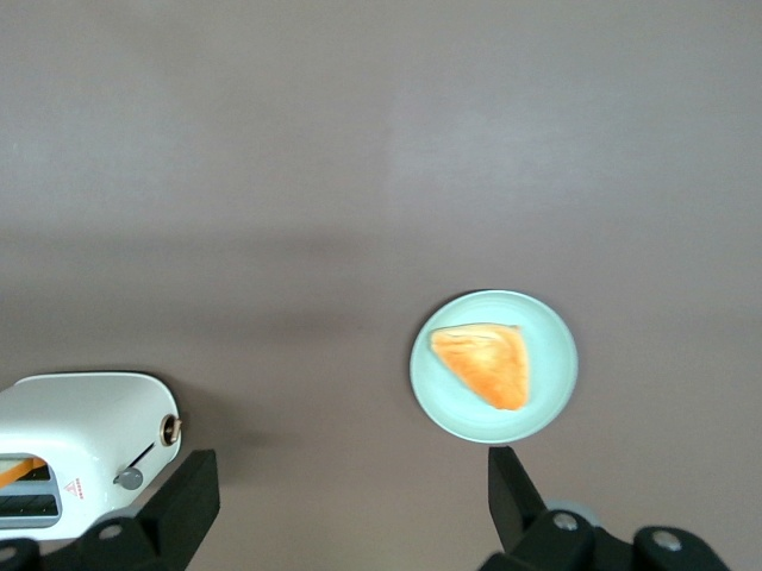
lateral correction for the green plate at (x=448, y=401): Right
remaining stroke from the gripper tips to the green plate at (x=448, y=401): 41.2 centimetres
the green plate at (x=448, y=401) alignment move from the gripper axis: Right by 8.6 centimetres / down by 14.6 centimetres
